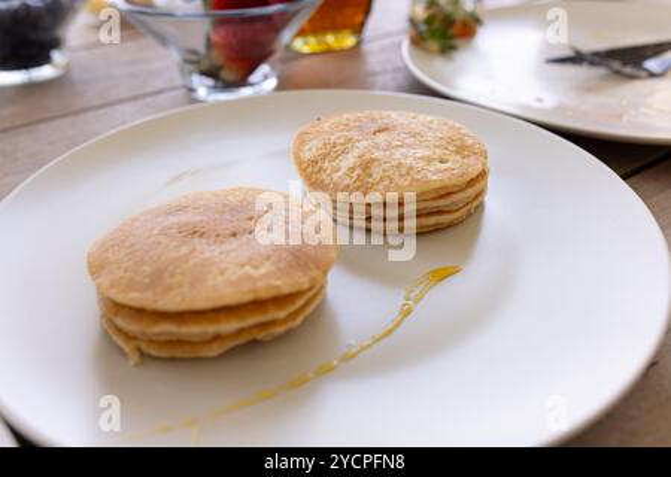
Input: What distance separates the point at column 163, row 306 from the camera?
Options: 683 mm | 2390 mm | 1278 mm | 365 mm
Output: 365 mm
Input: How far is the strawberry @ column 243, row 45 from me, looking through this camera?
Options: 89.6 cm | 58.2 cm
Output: 58.2 cm
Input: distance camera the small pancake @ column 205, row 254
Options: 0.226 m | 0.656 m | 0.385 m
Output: 0.385 m
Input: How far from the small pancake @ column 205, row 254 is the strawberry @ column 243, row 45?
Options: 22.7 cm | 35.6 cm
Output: 22.7 cm
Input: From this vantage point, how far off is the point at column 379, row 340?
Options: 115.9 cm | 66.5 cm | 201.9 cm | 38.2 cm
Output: 38.2 cm
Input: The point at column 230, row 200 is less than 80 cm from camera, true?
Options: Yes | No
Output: Yes
